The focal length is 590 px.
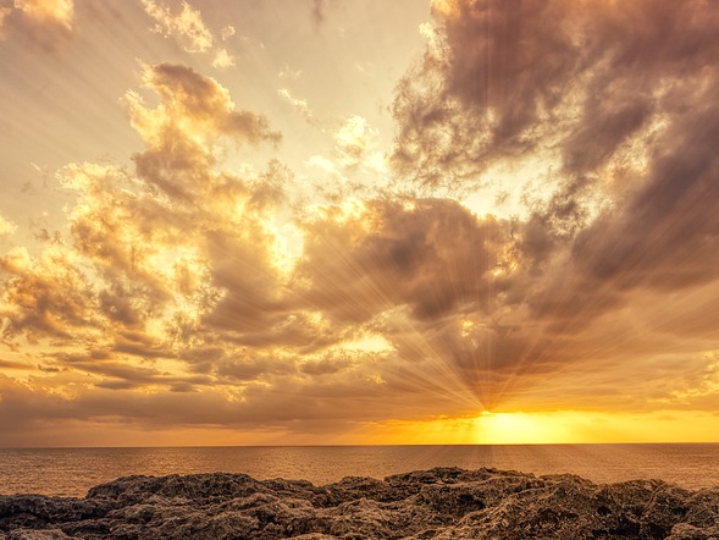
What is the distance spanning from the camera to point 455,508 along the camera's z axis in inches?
471

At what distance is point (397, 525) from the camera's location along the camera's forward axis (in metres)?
11.4

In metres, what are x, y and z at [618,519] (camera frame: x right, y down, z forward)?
(4.19, 4.09, 9.10)

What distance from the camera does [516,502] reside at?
9.12 metres

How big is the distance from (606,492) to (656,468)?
7903 cm

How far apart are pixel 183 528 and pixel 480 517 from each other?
8765mm

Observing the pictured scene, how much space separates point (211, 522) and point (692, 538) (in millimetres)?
10975

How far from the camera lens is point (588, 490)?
377 inches

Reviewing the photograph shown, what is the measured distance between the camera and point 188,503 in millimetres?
16999

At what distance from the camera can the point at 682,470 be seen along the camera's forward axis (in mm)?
72661

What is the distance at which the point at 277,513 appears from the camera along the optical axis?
14.5 m

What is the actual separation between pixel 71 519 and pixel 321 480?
46255 millimetres

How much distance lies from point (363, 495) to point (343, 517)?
15.3 feet

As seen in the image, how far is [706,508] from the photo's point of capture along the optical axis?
9.29 metres

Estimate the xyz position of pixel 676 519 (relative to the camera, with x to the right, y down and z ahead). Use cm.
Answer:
(526, 419, 931)

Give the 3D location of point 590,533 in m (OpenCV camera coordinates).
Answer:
(3.60, 4.15, 8.73)

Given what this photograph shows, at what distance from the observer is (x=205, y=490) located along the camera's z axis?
60.7 feet
